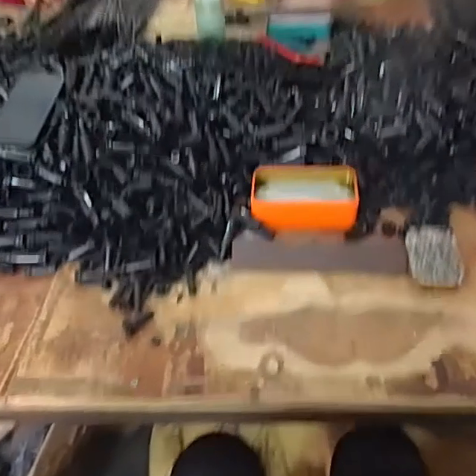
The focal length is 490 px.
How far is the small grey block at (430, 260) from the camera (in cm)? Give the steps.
Edges: (434, 225), (434, 287)
Actual size ~ 7.7 cm
Size in the image = 287 - 225 = 62 px
Depth = focal length * actual size / size in the image = 490 * 7.7 / 62 = 60.9 cm
